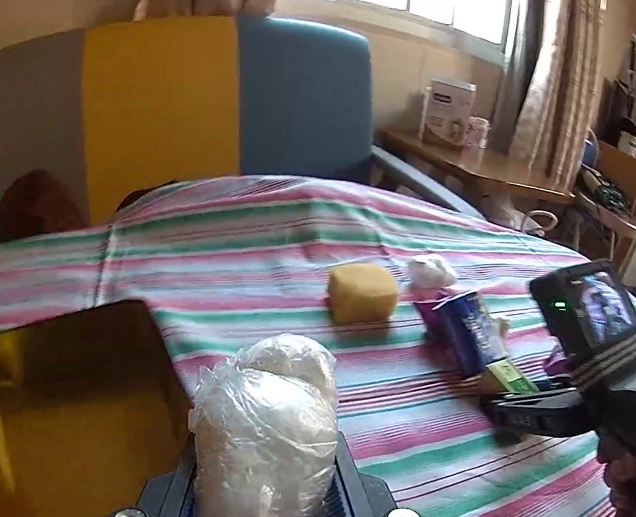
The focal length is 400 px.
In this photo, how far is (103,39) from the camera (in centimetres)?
77.9

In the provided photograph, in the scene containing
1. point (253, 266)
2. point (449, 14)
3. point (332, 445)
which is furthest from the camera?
point (449, 14)

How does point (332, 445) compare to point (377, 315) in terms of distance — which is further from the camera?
point (377, 315)

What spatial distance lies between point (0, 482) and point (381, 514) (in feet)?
0.858

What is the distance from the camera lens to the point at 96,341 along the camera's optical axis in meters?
0.275

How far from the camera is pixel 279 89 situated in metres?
0.959

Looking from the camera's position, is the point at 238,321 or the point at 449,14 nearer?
the point at 238,321

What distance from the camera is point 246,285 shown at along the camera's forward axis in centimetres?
41.8

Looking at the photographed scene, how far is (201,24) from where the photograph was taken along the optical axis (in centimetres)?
85.9

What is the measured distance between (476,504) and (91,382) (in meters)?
0.304

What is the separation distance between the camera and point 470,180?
101.6 centimetres

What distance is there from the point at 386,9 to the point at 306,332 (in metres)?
1.406

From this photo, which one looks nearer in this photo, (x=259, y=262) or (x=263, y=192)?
(x=259, y=262)

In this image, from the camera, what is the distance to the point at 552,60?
1295 mm

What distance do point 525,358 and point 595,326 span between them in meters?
0.209

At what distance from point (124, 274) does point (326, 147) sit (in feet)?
2.464

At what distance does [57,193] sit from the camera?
77.6 cm

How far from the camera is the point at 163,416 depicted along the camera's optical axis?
0.826 feet

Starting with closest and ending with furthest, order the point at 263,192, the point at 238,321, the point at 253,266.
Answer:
1. the point at 238,321
2. the point at 253,266
3. the point at 263,192

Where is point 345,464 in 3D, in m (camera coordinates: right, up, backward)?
(0.008, -0.049, -0.087)

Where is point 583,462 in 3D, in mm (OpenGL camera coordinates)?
(244, -161, -264)

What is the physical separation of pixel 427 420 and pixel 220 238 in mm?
322

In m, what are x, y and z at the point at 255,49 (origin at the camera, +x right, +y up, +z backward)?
(-0.138, 0.538, -0.916)
